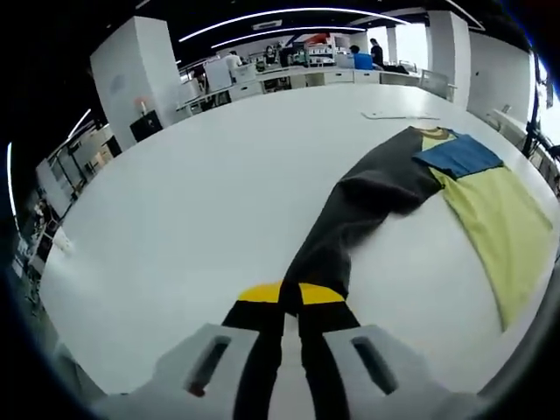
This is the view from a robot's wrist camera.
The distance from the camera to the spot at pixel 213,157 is 15 in.
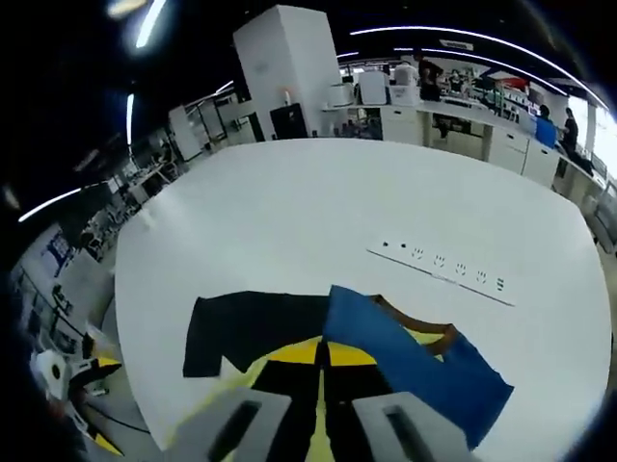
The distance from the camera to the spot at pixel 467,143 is 100 in.
